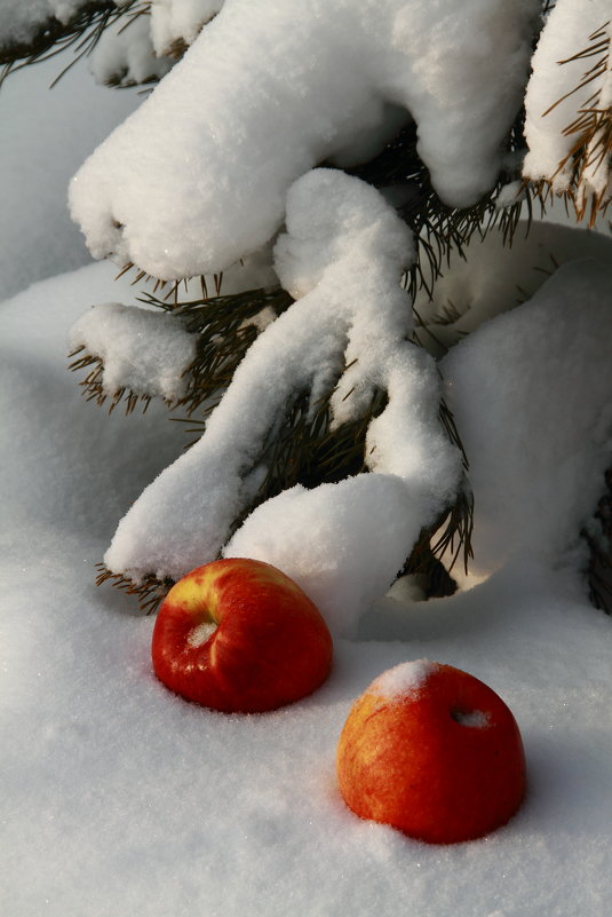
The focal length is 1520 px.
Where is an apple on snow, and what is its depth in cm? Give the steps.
Position in the image: (432, 753)
Edge pixels: (350, 712), (522, 799)
Apparent size = sqrt((522 - 350)^2 + (799 - 712)^2) = 193 px
True size: about 7.5 cm
Depth = focal length * true size / apparent size = 1520 * 7.5 / 193 = 59.1 cm
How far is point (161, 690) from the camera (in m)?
0.666
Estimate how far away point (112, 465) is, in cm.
85.9
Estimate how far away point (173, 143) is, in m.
0.727
